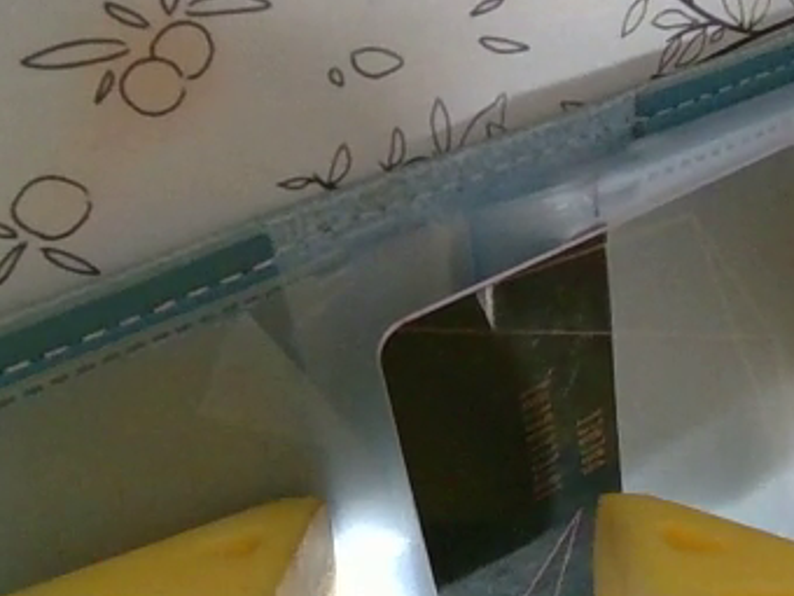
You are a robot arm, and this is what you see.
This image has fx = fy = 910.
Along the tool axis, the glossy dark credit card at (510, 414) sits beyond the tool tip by 0.012 m.
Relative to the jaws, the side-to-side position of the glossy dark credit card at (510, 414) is 0.005 m to the right.
